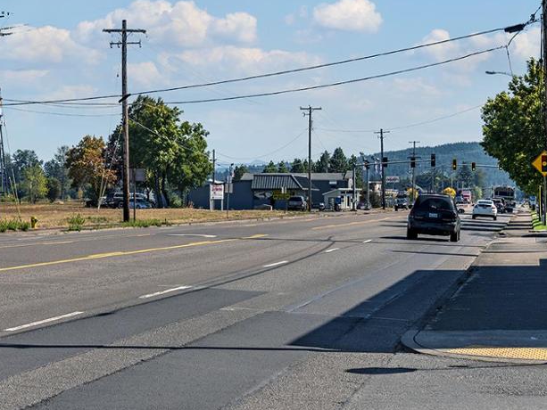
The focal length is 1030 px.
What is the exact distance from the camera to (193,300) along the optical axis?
16.1 meters

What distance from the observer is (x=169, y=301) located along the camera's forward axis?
15884 millimetres

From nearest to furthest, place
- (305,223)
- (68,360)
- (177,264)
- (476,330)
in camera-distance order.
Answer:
(68,360), (476,330), (177,264), (305,223)

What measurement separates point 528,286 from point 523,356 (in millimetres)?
8384

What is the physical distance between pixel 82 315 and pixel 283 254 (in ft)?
47.3

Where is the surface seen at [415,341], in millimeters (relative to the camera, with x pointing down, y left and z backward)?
(1575, -1631, -12009)

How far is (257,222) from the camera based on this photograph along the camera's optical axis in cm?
6362

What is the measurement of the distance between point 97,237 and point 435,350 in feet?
90.4

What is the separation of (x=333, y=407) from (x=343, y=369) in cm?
191

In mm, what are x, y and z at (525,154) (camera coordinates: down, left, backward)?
(-3007, -14945, -61805)

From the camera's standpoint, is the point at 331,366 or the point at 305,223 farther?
the point at 305,223

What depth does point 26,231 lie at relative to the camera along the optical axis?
157 ft

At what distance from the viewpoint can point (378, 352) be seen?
11485mm

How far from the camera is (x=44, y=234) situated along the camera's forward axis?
144 feet

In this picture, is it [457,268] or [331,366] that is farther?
[457,268]

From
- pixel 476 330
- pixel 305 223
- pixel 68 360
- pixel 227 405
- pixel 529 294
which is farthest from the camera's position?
pixel 305 223

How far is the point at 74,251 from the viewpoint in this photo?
27574 mm

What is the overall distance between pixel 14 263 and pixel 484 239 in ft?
85.0

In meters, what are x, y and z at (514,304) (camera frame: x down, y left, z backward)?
(1.49, -3.62, -15.72)

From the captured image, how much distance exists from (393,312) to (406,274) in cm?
753

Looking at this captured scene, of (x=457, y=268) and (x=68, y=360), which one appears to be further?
(x=457, y=268)

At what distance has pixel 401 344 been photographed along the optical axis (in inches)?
474

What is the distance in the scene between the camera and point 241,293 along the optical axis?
17.4 metres
